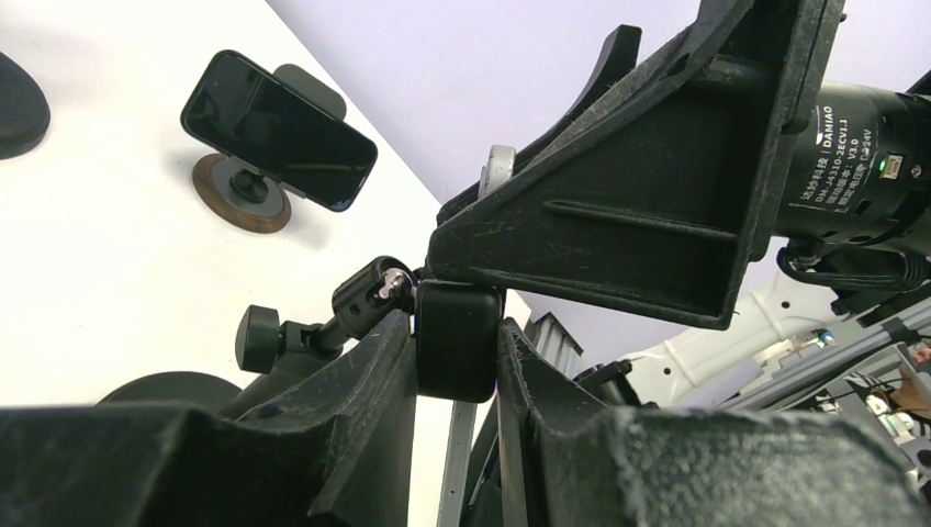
Question: Pushing the phone from its right side in the image, would it travel toward the edge or the middle of the photo?
(a) the edge (b) the middle
Answer: a

Question: Would a small move of the gripper to the camera's right take it farther from the phone?
(a) no (b) yes
Answer: b

